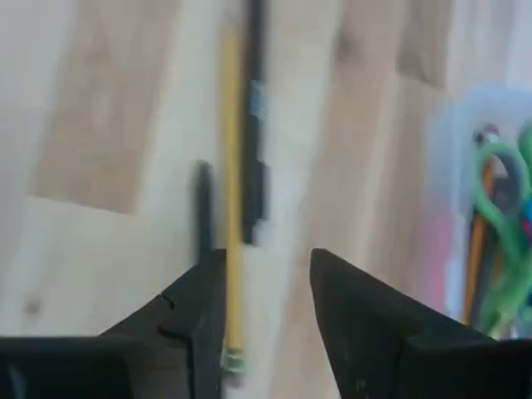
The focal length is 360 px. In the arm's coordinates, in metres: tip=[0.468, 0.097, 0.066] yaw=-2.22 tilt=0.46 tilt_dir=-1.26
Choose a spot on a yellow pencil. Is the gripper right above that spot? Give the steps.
Yellow pencil: at (233, 211)
Going straight down, the gripper lands at: (215, 241)
Offset right in the picture ~ 0.009 m
Offset up in the picture ~ 0.016 m
Picture right, in the arm's axes = (cos(yaw), sin(yaw)) = (cos(-2.22), sin(-2.22)) = (-0.605, -0.797)
Picture up, in the arm's axes = (-sin(yaw), cos(yaw)) = (0.797, -0.605)
Move = offset right * picture right + offset up * picture up = 0.009 * (-0.605, -0.797) + 0.016 * (0.797, -0.605) = (0.007, -0.017) m
Target = tip + move = (0.468, 0.097) + (0.007, -0.017) = (0.475, 0.080) m
Length of the move = sqrt(0.007**2 + (-0.017)**2) = 0.018 m
Lined up (within 0.02 m)? 0.018 < 0.02, so yes
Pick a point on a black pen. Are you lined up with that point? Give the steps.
Black pen: at (256, 123)
Going straight down, the gripper lands at: (215, 241)
Offset right in the picture ~ 0.021 m
Offset up in the picture ~ 0.061 m
Picture right, in the arm's axes = (cos(yaw), sin(yaw)) = (cos(-2.22), sin(-2.22)) = (-0.605, -0.797)
Picture up, in the arm's axes = (-sin(yaw), cos(yaw)) = (0.797, -0.605)
Move = offset right * picture right + offset up * picture up = 0.021 * (-0.605, -0.797) + 0.061 * (0.797, -0.605) = (0.036, -0.054) m
Target = tip + move = (0.468, 0.097) + (0.036, -0.054) = (0.504, 0.043) m
Length of the move = sqrt(0.036**2 + (-0.054)**2) = 0.065 m
Lined up (within 0.02 m)? 0.065 >= 0.02, so no
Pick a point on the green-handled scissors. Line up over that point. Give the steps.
Green-handled scissors: at (518, 188)
Going straight down, the gripper lands at: (215, 241)
Offset right in the picture ~ 0.179 m
Offset up in the picture ~ 0.029 m
Picture right, in the arm's axes = (cos(yaw), sin(yaw)) = (cos(-2.22), sin(-2.22)) = (-0.605, -0.797)
Picture up, in the arm's axes = (-sin(yaw), cos(yaw)) = (0.797, -0.605)
Move = offset right * picture right + offset up * picture up = 0.179 * (-0.605, -0.797) + 0.029 * (0.797, -0.605) = (-0.085, -0.160) m
Target = tip + move = (0.468, 0.097) + (-0.085, -0.160) = (0.383, -0.063) m
Length of the move = sqrt((-0.085)**2 + (-0.160)**2) = 0.181 m
Lined up before moving (within 0.02 m)? 0.181 >= 0.02, so no
